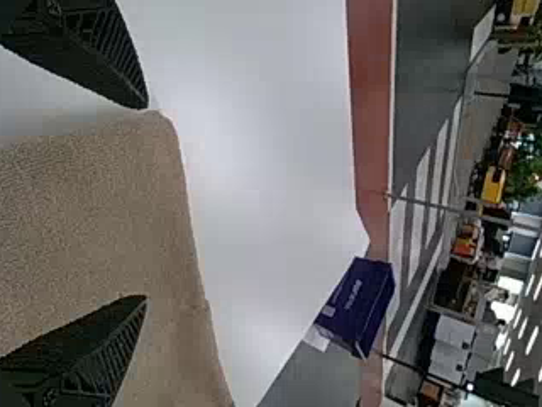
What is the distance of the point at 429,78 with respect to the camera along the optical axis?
13.539 feet

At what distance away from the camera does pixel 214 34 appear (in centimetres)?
35.1

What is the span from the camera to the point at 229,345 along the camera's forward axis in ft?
1.627

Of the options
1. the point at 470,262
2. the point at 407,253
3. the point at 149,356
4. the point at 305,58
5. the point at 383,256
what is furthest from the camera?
the point at 470,262

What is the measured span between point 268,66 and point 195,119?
121mm

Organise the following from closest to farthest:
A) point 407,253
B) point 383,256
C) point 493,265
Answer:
point 383,256, point 407,253, point 493,265

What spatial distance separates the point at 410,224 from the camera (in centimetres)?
489.0

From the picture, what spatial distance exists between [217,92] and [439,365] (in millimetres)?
9858

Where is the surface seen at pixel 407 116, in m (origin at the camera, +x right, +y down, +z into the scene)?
(1.438, -0.920, 3.770)

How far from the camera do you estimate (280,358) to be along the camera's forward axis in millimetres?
617

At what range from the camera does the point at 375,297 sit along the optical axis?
83.69 inches

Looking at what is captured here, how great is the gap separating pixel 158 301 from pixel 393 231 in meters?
4.193

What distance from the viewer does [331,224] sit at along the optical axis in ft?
2.162

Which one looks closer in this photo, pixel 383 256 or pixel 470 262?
pixel 383 256

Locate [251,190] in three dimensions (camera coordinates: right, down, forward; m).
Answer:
(-0.023, -0.016, 0.455)

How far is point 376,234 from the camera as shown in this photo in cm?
385.9

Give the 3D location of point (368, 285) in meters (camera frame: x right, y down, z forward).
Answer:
(0.593, 0.498, 2.194)

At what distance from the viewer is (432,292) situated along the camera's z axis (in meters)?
8.011

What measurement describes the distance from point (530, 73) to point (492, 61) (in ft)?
10.019

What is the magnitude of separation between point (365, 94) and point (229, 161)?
2.822 meters

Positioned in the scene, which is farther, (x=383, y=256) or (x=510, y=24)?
(x=510, y=24)

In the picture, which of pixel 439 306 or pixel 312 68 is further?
pixel 439 306

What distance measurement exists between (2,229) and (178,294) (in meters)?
0.172
